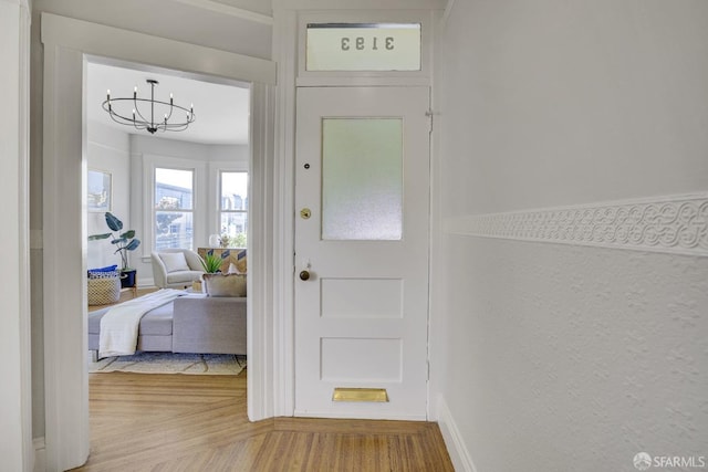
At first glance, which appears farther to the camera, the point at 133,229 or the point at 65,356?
the point at 133,229

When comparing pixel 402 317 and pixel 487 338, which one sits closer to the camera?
pixel 487 338

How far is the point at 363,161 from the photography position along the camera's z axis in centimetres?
205

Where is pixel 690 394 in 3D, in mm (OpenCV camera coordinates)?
(490, 230, 503)

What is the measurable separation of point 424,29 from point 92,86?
3970 mm

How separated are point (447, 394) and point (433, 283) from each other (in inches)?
23.4

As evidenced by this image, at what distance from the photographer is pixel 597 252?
2.24 feet

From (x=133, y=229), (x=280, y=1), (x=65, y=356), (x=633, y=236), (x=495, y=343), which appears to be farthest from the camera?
(x=133, y=229)

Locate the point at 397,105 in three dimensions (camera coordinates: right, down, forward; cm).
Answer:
(25, -76, 201)

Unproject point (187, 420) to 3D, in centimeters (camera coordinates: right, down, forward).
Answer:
(-99, 109, 205)

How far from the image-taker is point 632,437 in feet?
1.96

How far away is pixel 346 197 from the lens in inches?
81.1

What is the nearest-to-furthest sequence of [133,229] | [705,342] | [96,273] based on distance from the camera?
[705,342] < [96,273] < [133,229]

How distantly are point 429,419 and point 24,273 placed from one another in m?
2.10

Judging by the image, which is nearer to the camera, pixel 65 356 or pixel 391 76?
pixel 65 356

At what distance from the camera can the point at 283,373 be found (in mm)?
2045

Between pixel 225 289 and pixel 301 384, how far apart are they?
1.14m

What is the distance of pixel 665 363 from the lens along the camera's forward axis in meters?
0.54

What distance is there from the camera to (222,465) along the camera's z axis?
1.66 meters

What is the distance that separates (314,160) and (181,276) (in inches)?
171

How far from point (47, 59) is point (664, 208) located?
7.52 ft

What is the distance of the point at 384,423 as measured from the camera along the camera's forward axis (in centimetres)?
201

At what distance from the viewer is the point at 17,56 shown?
1.38 metres
